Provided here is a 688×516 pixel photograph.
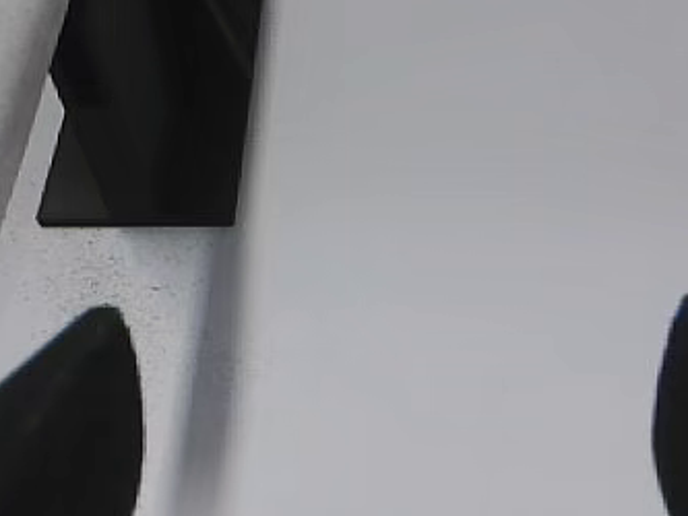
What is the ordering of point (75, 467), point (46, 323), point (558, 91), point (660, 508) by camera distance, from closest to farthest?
point (75, 467), point (660, 508), point (46, 323), point (558, 91)

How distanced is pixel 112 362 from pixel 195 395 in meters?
0.274

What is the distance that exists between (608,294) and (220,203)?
0.527 ft

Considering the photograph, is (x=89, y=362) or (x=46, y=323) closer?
(x=89, y=362)

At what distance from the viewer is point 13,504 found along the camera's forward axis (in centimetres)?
8.9

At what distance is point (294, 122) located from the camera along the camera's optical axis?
1.458 feet

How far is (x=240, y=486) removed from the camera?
1.185 feet

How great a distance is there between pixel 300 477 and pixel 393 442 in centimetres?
3.4

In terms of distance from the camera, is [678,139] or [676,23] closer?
[678,139]

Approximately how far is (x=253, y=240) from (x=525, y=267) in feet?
0.361

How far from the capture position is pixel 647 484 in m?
0.353

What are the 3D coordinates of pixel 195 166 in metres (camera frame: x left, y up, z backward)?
(0.062, 0.039, -0.429)

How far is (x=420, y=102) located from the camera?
0.447m

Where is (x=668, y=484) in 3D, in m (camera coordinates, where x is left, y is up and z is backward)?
(-0.038, -0.026, -0.119)

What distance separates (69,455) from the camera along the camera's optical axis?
10.0 cm

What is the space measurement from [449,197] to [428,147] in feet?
0.090

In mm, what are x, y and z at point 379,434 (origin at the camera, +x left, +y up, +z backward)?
(-13, -62, -367)

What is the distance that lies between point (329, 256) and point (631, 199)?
12.7 cm

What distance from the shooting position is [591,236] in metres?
0.405

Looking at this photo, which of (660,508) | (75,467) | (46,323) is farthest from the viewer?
(46,323)

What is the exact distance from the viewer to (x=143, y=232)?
0.418m

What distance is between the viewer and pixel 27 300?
1.325 feet

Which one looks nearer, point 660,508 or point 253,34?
point 660,508
